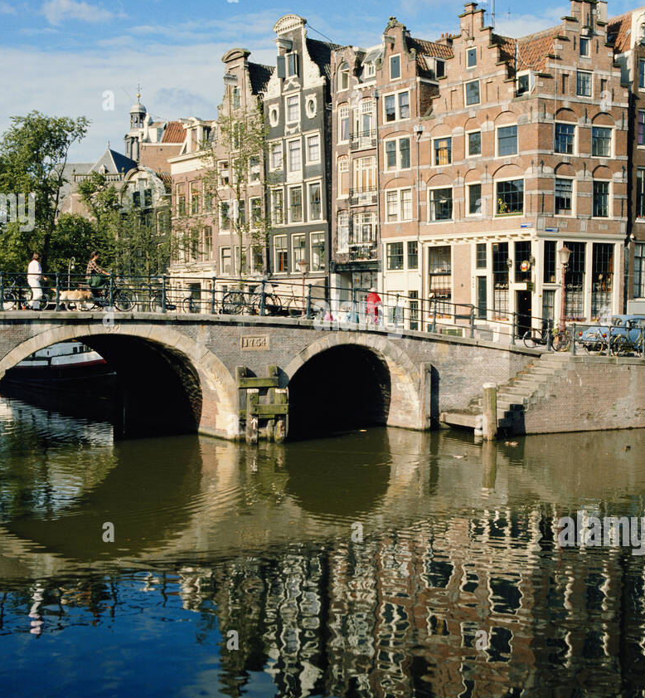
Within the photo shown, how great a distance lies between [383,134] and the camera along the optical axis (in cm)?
4534

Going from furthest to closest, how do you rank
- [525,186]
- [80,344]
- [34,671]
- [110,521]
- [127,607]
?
[80,344] > [525,186] > [110,521] > [127,607] > [34,671]

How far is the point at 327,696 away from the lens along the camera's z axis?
10.7 meters

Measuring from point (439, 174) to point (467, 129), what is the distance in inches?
106

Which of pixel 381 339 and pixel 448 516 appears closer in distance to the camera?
pixel 448 516

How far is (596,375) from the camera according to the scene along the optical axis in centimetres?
3164

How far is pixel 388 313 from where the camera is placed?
135 ft

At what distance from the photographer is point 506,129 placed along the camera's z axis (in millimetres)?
39709

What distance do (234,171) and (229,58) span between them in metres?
7.14

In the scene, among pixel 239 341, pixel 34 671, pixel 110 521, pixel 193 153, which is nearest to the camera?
pixel 34 671

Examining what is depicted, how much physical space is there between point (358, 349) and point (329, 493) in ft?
37.6

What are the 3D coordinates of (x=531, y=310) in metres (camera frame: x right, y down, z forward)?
(9.46, -1.73, 39.57)

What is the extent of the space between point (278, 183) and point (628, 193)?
66.6 ft

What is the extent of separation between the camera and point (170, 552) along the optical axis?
17.2m

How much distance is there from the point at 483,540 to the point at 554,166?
2498cm

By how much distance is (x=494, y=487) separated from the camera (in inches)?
914

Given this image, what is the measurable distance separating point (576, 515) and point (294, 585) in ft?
25.9

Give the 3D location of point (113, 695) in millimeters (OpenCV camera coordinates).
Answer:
(-2525, 4188, 10712)

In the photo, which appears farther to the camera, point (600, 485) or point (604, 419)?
point (604, 419)

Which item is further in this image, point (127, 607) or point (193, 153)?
point (193, 153)

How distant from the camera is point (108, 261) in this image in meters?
54.6

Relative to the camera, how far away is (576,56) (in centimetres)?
3877

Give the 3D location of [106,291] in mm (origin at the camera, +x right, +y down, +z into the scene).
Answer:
(-7028, -1866, 29014)
